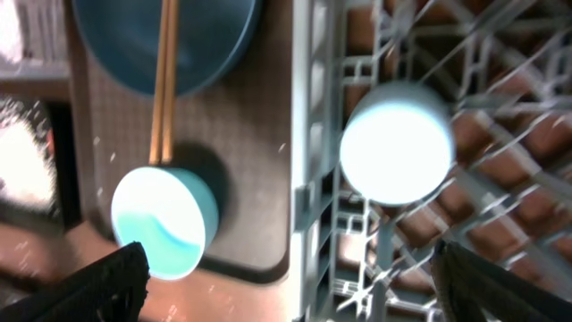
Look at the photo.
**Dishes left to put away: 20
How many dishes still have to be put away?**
20 dishes

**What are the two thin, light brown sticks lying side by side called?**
Chopsticks

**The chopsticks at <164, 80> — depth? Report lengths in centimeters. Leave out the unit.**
26.2

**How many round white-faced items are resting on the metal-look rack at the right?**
One

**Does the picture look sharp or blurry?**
Rather blurry, with streaked highlights

